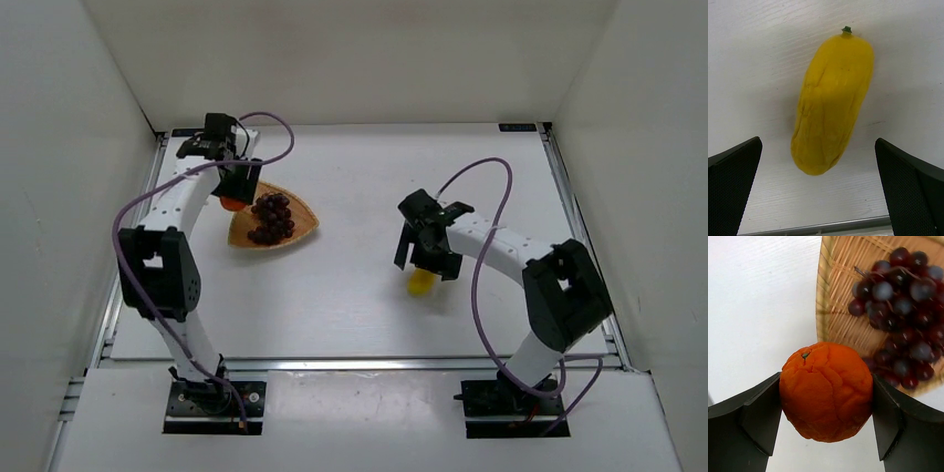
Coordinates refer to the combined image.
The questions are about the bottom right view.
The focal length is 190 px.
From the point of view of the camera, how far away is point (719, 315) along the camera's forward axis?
0.948 feet

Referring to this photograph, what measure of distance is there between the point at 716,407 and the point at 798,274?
0.666ft

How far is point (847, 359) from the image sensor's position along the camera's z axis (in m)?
0.12

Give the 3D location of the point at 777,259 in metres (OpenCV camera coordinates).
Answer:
(-0.059, -0.117, 0.242)

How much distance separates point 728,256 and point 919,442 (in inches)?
11.50

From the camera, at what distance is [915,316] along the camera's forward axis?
18.3cm

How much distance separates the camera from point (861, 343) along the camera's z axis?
0.25 m

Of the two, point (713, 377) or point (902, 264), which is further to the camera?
point (713, 377)

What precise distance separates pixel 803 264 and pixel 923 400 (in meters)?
0.25

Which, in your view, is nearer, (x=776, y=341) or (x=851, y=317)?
(x=851, y=317)

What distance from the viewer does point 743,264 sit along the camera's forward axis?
9.98 inches

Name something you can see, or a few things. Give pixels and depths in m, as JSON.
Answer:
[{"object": "fruit bowl", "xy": [833, 310], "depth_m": 0.230}, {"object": "orange", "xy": [826, 390], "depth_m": 0.108}]

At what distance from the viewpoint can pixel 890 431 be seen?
0.09 m

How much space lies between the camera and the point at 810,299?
0.25 metres

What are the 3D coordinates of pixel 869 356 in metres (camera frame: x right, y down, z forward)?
(0.056, 0.003, 0.248)

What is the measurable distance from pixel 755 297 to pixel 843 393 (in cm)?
21.5

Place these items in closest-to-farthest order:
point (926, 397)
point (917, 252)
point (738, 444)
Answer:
point (738, 444) → point (917, 252) → point (926, 397)

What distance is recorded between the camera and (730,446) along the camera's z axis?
0.07 m
